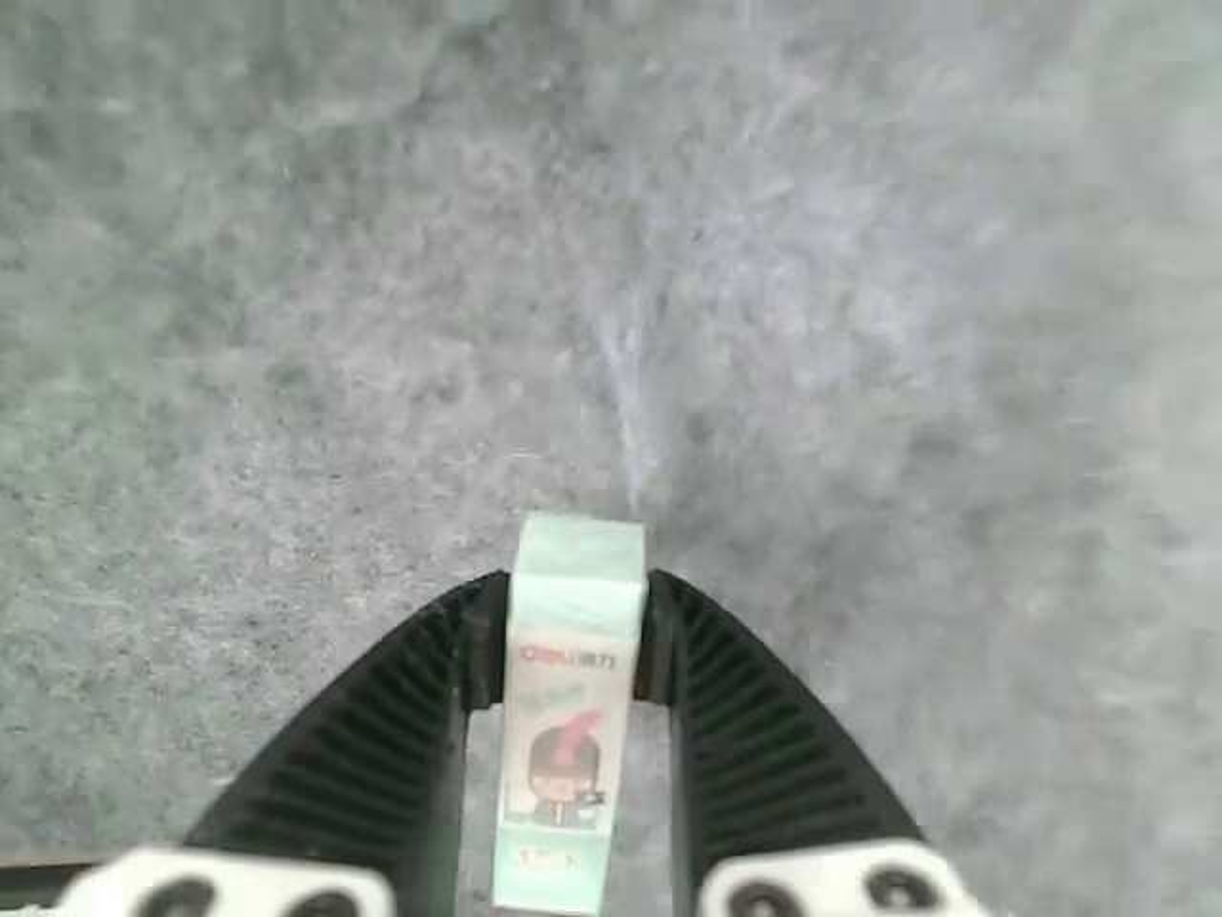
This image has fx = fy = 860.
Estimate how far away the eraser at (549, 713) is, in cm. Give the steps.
Actual size ≈ 1.8 cm
Edge pixels: (505, 708), (627, 722)
Size in pixels = √((627 - 505)² + (722 - 708)²) = 123 px
Depth = focal length × actual size / size in pixels = 860 × 1.8 / 123 = 12.6 cm
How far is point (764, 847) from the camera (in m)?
0.08
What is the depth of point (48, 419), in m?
0.15
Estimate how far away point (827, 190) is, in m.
0.15
